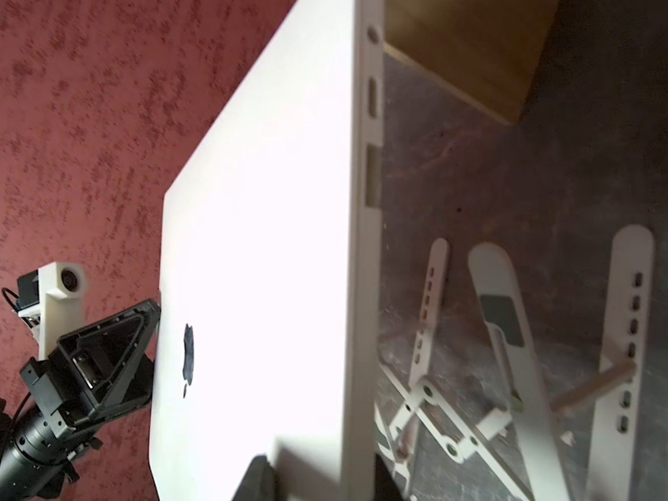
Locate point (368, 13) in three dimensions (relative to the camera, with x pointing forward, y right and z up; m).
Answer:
(0.076, 0.006, 0.042)

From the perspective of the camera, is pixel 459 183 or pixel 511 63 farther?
pixel 459 183

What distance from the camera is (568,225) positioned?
0.997ft

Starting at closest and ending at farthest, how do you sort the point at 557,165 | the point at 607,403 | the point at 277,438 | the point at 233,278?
the point at 277,438
the point at 233,278
the point at 607,403
the point at 557,165

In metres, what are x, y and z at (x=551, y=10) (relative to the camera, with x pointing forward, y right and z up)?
(0.358, 0.191, 0.197)

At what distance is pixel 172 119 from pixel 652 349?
0.670m

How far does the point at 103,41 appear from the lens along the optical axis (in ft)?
1.917

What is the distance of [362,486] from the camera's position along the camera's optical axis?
6.7cm

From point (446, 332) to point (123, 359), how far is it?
11.35 inches

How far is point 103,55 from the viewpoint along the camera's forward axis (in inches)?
23.09

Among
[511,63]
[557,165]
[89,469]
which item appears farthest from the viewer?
[89,469]

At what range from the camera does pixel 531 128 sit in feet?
1.164

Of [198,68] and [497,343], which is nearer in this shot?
[497,343]

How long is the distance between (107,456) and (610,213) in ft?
2.704

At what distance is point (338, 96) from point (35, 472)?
39.6 centimetres

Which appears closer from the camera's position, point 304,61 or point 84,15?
point 304,61

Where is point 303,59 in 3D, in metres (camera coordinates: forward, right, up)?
(0.092, -0.008, 0.042)

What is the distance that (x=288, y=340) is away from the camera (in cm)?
9.0

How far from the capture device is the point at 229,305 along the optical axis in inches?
5.42

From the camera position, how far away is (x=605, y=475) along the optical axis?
0.807 feet

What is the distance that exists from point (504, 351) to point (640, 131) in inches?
7.35

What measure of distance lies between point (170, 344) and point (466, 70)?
0.309 metres

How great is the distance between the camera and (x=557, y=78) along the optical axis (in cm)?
34.4
